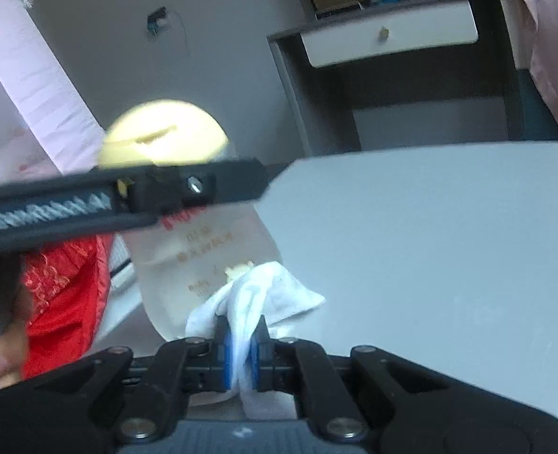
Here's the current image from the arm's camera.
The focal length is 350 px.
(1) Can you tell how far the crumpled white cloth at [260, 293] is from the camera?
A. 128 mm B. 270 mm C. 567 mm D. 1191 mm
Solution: A.
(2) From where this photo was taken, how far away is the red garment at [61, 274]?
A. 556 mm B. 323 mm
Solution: A.
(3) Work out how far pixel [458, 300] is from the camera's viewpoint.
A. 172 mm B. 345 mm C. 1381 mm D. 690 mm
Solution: A.
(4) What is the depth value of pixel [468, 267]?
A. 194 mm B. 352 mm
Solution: A.
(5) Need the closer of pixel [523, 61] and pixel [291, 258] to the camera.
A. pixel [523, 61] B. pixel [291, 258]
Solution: B.
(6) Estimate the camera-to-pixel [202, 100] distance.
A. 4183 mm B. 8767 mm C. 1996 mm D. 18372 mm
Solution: C.
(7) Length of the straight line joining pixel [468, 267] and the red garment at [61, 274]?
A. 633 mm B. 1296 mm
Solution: A.
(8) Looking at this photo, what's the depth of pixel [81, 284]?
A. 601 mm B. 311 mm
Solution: A.
